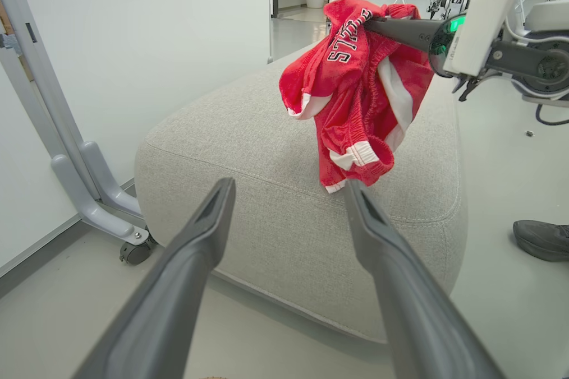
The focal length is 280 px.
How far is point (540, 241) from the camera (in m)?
0.678
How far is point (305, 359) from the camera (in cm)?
49.8
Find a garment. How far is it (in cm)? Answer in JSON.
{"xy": [355, 83], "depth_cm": 28.5}
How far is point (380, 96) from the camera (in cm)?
29.7
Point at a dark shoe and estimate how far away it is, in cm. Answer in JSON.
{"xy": [544, 240], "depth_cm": 67.7}
